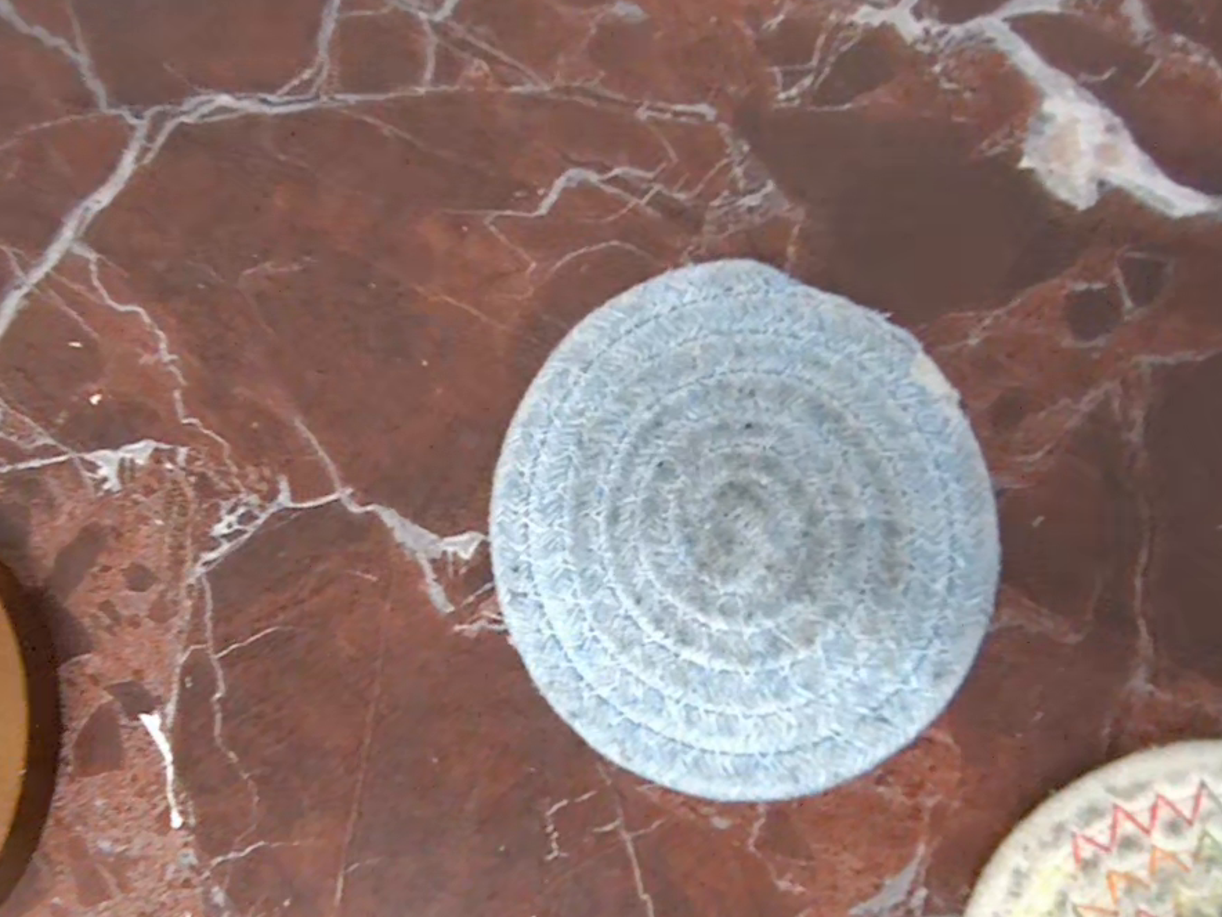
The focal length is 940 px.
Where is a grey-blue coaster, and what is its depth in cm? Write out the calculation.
Location: (743, 533)
Edges: (510, 421), (978, 654)
Size in pixels = sqrt((978 - 510)^2 + (654 - 421)^2) = 523 px
Actual size ≈ 10.8 cm
Depth = focal length * actual size / size in pixels = 940 * 10.8 / 523 = 19.4 cm
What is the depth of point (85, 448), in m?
0.243
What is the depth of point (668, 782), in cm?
19.5
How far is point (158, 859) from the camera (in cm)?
22.2
